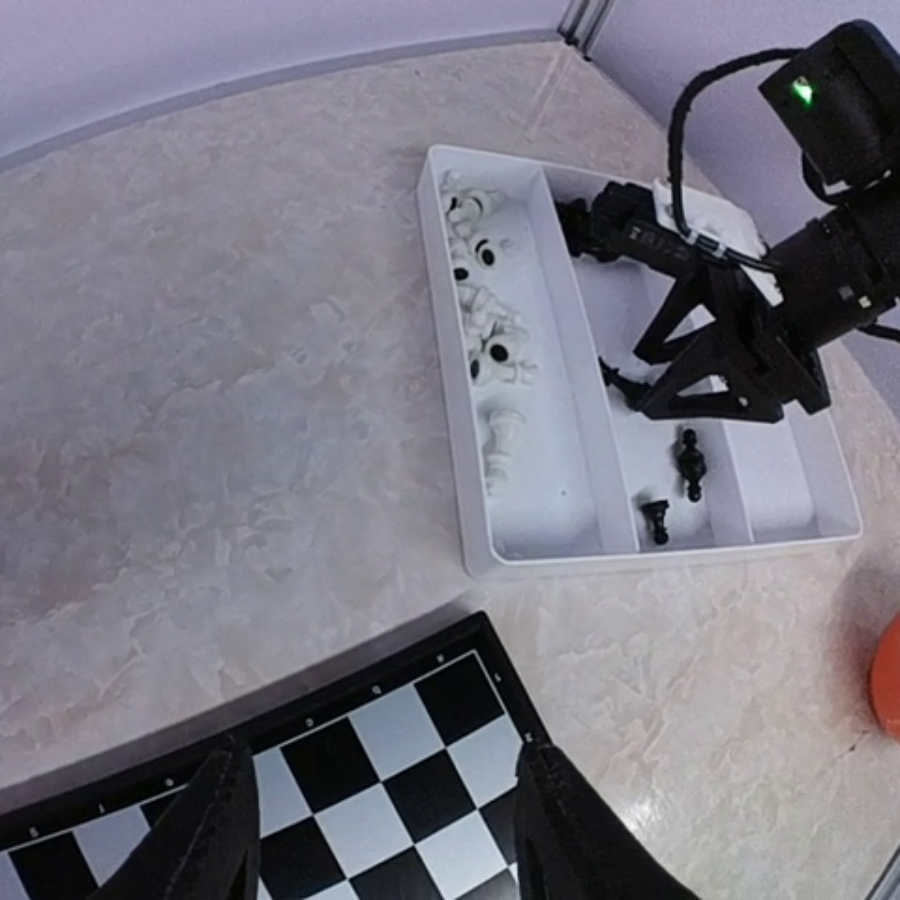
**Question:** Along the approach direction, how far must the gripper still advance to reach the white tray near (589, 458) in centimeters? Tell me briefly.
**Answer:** Looks like 24.9 cm.

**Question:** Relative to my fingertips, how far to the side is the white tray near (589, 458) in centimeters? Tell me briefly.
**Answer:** Close to 11.6 cm right.

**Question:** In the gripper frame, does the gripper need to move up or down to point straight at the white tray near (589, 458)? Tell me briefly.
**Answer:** Shift down.

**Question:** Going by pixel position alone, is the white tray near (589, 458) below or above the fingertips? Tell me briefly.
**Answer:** The white tray near (589, 458) appears above the fingertips in the image.

